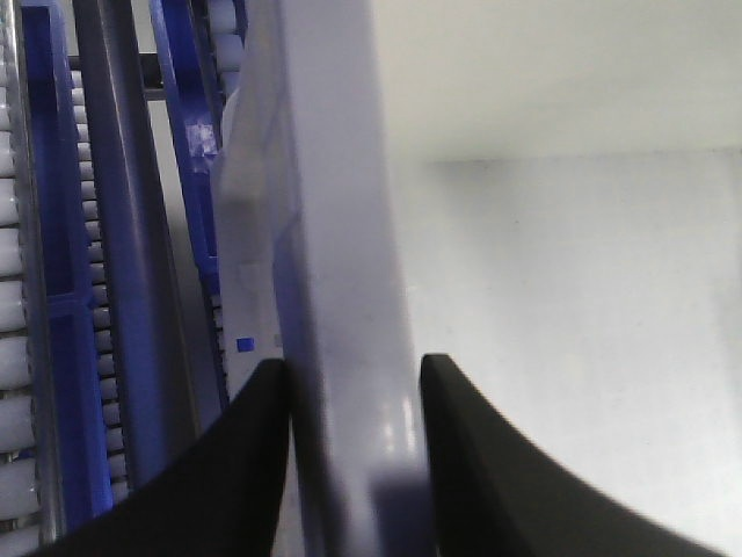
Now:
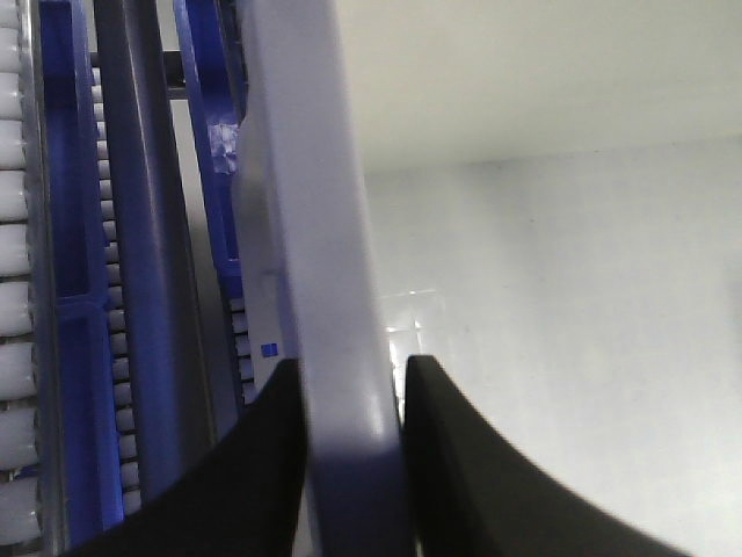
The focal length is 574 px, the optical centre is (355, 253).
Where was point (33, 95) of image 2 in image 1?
[19, 107]
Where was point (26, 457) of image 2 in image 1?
[24, 440]
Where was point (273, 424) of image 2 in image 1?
on the gripper
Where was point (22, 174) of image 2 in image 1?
[12, 182]
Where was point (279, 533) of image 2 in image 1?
on the gripper
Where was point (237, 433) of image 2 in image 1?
on the gripper
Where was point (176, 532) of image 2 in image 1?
on the gripper
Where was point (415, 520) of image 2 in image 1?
on the gripper
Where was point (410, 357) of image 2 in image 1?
on the gripper
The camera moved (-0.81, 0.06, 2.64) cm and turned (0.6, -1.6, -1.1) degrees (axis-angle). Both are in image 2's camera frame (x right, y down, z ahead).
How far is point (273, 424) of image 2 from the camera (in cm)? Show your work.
Match in image 1: it moves with the camera, so can't triangulate
Estimated depth ≈ 9.0 cm
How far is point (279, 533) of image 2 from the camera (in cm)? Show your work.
Match in image 1: it moves with the camera, so can't triangulate
Estimated depth ≈ 8.1 cm
